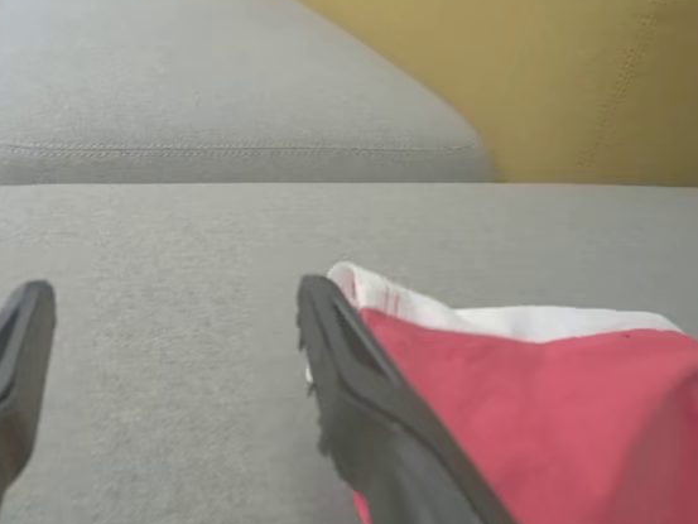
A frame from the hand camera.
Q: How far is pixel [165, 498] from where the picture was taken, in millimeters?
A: 200
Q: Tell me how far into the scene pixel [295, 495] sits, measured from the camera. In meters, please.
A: 0.22
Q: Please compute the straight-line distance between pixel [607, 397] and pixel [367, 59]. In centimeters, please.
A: 68
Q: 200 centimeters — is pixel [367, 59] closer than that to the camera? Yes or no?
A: yes
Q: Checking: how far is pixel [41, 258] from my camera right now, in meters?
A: 0.29
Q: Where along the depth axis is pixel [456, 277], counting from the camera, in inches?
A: 14
